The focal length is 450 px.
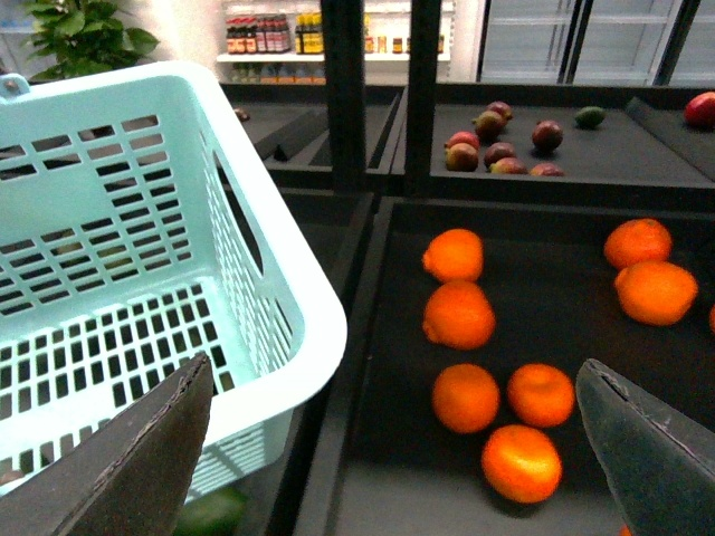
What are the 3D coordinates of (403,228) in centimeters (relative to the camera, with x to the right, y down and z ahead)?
(8.8, -8.6, 85.2)

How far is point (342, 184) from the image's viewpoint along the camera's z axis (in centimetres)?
77.1

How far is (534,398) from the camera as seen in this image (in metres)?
0.49

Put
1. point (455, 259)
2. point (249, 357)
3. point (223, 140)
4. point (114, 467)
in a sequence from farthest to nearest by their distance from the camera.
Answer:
point (455, 259), point (249, 357), point (223, 140), point (114, 467)

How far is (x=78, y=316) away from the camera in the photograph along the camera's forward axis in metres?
0.41

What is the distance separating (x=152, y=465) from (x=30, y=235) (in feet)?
1.18

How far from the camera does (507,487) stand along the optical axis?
41.5 cm

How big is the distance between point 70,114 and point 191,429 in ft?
1.02

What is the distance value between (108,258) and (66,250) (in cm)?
11.2

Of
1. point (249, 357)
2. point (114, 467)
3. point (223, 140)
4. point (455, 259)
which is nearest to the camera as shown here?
point (114, 467)

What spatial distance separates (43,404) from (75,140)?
0.684 feet

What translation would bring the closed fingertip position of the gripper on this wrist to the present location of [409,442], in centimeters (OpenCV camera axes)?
(4.8, 16.3, 38.5)

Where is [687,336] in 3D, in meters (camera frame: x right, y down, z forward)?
(0.464, 0.089, 0.620)

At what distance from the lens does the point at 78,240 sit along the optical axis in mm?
369

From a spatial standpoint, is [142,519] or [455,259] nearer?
[142,519]

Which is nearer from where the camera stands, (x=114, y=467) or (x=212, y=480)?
(x=114, y=467)

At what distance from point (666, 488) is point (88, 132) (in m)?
0.39

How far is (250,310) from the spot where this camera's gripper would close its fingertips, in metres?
0.24

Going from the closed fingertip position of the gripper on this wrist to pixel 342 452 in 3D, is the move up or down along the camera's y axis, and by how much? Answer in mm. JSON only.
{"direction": "down", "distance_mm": 148}

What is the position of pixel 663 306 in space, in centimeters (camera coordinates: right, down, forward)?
(42.1, 4.6, 60.8)

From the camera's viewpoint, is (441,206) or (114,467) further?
(441,206)

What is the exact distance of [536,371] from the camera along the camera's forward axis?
0.51 metres

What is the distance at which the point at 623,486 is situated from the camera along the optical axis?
0.280 ft

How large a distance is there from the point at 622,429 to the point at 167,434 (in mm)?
85

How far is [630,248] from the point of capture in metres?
0.71

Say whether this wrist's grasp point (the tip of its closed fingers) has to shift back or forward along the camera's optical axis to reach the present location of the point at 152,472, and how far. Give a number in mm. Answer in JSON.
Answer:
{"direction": "back", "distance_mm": 25}

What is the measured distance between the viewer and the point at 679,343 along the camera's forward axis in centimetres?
60.9
